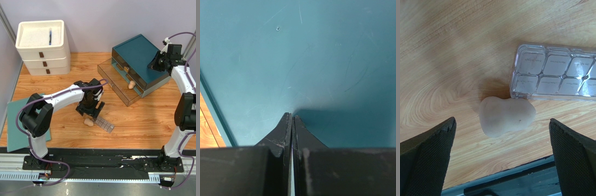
<question>How far should you strafe to line up with the palette at pixel <582, 72>?</question>
<answer>right: 6.9 cm</answer>
<question>how far forward must the claw go to be level with the palette at pixel <582, 72></question>
<answer>roughly 3.6 cm</answer>
